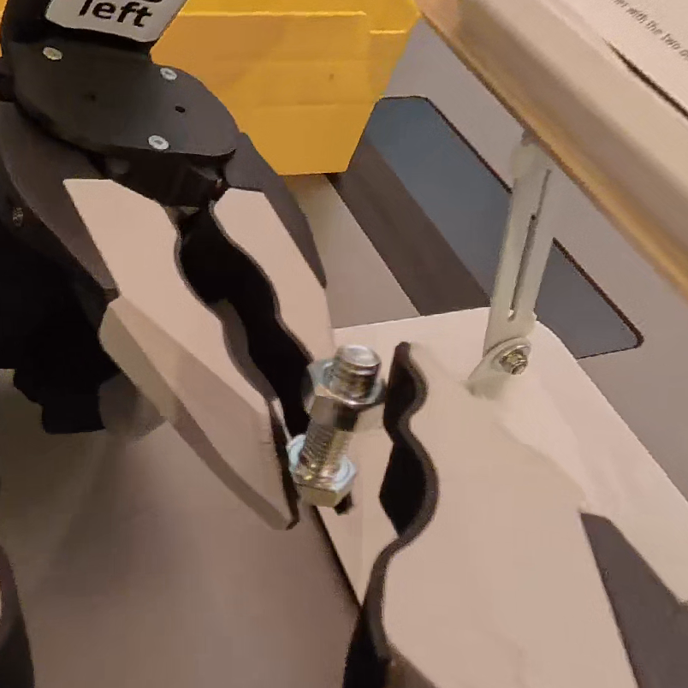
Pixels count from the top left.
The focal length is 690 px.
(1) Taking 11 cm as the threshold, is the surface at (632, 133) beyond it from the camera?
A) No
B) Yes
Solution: B
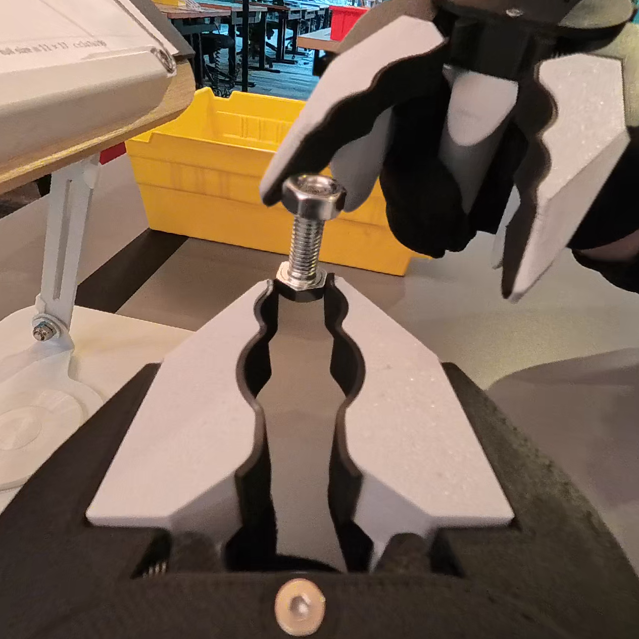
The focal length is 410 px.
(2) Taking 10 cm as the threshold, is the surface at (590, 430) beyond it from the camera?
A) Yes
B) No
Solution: A
